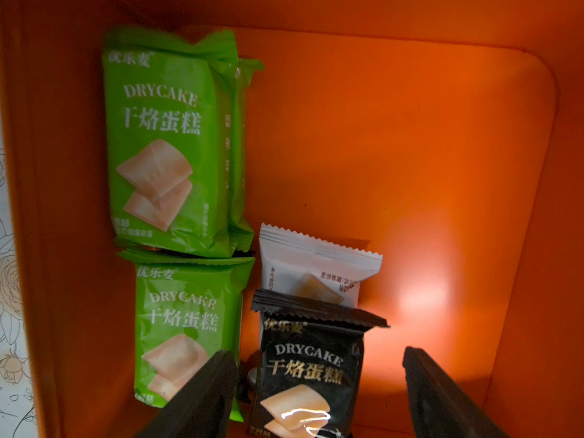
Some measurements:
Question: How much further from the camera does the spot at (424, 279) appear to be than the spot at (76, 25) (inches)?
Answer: 1.2 in

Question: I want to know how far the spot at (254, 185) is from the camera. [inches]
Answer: 4.9 in

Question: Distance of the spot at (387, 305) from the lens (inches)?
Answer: 4.8 in

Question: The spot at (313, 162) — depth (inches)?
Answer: 4.6 in

